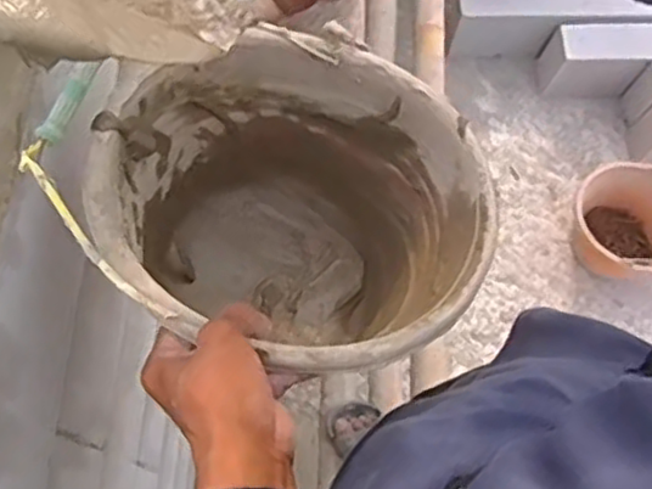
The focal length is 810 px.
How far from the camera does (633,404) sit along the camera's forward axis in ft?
1.218

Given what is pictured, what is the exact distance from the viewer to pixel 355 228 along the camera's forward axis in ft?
2.430

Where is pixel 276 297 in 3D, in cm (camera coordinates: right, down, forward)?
(-4.4, 4.7, 72.4)

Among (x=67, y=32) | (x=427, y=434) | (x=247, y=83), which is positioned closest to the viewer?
(x=67, y=32)

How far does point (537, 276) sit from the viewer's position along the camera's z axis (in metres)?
2.098

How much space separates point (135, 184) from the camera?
624 millimetres

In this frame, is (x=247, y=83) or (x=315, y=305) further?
(x=315, y=305)

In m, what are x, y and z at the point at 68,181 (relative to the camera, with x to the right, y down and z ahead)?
(-0.179, -0.044, 0.557)

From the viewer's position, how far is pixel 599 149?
7.389ft

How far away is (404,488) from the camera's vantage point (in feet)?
1.564

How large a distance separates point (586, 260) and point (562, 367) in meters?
1.673

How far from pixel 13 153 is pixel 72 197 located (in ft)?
0.217

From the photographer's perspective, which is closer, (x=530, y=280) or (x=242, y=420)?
(x=242, y=420)

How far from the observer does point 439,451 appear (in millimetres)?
477

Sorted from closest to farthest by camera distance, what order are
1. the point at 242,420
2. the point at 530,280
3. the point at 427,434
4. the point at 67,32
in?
the point at 67,32 → the point at 242,420 → the point at 427,434 → the point at 530,280

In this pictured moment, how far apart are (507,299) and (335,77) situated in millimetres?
1527

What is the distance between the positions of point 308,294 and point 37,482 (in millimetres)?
271

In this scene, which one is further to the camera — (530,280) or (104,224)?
(530,280)

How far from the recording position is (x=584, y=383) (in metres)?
0.492

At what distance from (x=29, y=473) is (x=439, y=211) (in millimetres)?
369

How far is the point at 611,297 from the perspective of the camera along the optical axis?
2096 millimetres

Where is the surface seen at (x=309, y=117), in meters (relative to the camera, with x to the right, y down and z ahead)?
(-0.014, -0.107, 0.681)

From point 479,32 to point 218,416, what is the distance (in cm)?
198.6
